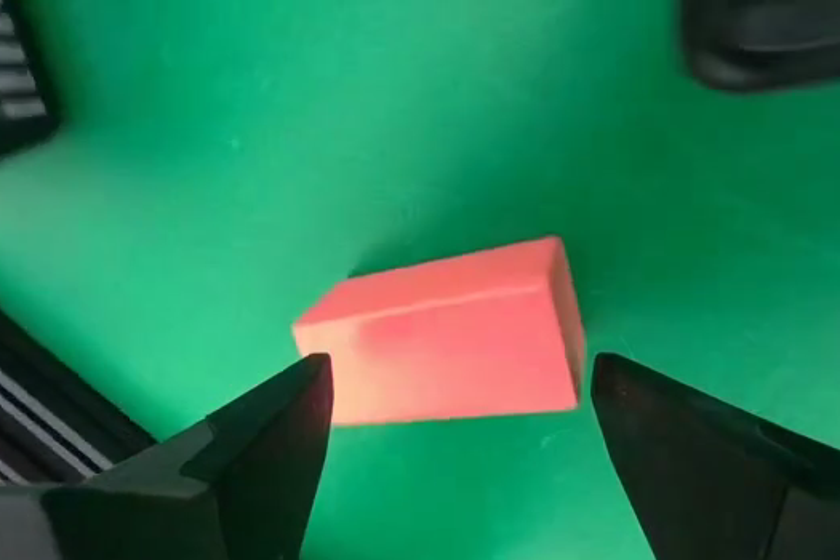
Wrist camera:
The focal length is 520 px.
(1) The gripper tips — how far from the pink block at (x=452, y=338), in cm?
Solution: 1.0 cm
